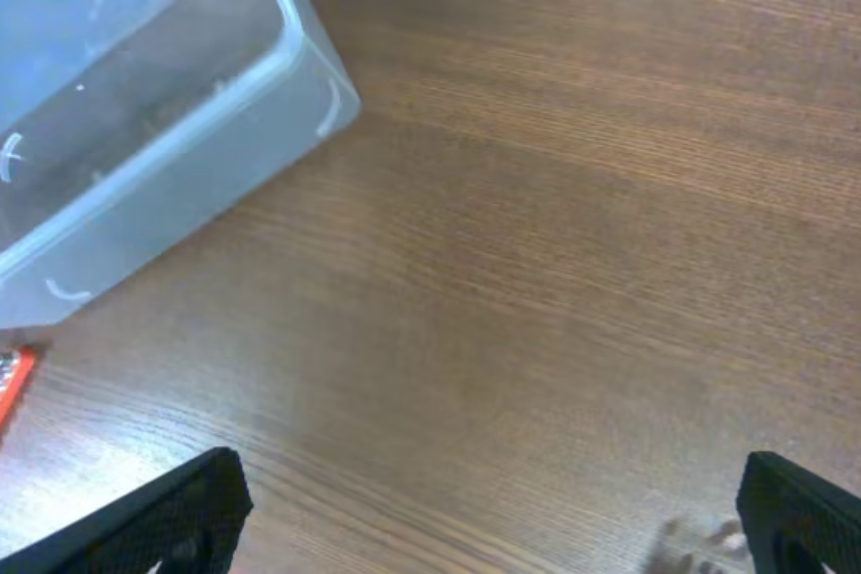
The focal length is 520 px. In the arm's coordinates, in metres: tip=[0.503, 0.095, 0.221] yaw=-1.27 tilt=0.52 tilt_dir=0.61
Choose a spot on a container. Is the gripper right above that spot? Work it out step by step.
Container: pixel (158, 98)
Where the gripper would land: (554, 364)
Error right in the image ≈ -0.294 m
Error up in the image ≈ 0.193 m
Image right, in the arm's axes = (cos(yaw), sin(yaw)) = (cos(-1.27), sin(-1.27)) = (0.296, -0.955)
Image up, in the arm's axes = (-sin(yaw), cos(yaw)) = (0.955, 0.296)
Move = error right · image right + error up · image up = -0.294 · (0.296, -0.955) + 0.193 · (0.955, 0.296) = (0.097, 0.338) m
New position = tip + move = (0.503, 0.095) + (0.097, 0.338) = (0.600, 0.433) m
Distance to move = √(0.097² + 0.338²) = 0.352 m
Lined up (within 0.02 m)? 0.352 ≥ 0.02, so no
